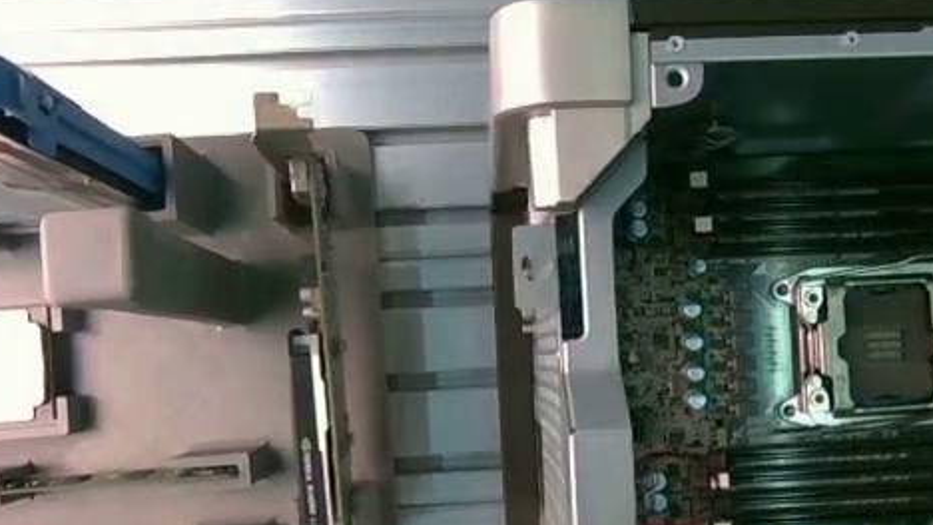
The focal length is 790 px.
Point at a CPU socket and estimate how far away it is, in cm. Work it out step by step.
Location: (882, 334)
Edge pixels: (878, 266), (888, 421)
Size in pixels = √((888 − 878)² + (421 − 266)²) = 155 px
True size ≈ 7.3 cm
Distance from the camera = focal length × true size / size in pixels = 790 × 7.3 / 155 = 37.2 cm
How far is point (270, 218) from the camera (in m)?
0.371
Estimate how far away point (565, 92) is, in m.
0.216
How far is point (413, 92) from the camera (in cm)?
38.8
